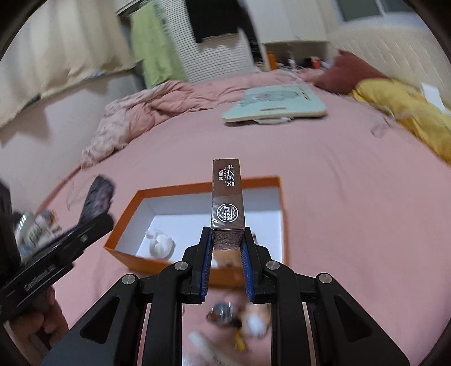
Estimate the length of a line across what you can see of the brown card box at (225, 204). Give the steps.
Actual size ≈ 1.9 cm
Edge pixels: (212, 204), (243, 204)
Size in pixels = 243 - 212 = 31 px
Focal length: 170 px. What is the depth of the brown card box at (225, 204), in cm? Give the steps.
Distance = focal length * actual size / size in pixels = 170 * 1.9 / 31 = 10.4 cm
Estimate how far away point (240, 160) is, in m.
0.405
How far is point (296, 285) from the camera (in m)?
0.061
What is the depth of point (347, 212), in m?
0.212
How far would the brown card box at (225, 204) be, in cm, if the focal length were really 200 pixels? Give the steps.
Distance = focal length * actual size / size in pixels = 200 * 1.9 / 31 = 12.3 cm
